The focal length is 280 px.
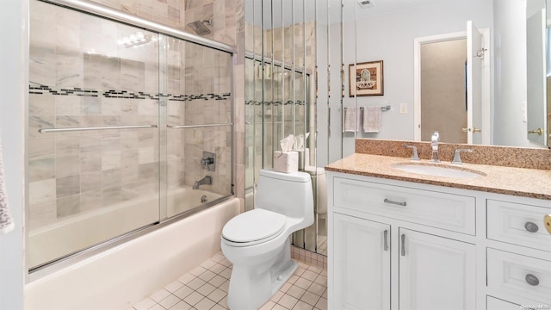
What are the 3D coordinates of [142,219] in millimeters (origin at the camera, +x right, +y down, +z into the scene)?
(-1027, 495, 2189)

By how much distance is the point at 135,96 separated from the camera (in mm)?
2393

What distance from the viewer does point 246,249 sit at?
1499 millimetres

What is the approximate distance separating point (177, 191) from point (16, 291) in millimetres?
1717

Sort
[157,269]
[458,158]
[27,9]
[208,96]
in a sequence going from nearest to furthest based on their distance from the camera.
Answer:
[27,9], [458,158], [157,269], [208,96]

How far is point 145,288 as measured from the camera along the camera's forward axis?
5.68 feet

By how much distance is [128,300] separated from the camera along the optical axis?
1634 mm

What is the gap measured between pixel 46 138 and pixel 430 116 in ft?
8.00

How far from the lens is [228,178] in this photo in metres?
2.47

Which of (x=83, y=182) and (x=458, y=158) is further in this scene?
(x=83, y=182)

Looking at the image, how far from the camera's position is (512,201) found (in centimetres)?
102

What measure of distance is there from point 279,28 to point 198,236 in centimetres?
167

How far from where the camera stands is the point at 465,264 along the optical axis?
112cm

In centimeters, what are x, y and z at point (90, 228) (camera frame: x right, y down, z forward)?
(-136, 54, 208)

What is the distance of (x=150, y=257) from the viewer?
1.77 meters

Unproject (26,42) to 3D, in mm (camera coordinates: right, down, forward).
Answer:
(-1141, -514, 1298)

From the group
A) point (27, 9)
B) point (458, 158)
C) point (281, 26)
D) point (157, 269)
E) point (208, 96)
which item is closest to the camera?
point (27, 9)

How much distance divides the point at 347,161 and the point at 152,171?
178 centimetres

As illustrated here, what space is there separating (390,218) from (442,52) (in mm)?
962

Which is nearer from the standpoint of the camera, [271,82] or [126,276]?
[126,276]

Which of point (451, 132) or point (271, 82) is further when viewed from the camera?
point (271, 82)

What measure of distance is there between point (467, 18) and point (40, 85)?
2.59 metres

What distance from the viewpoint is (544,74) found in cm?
127
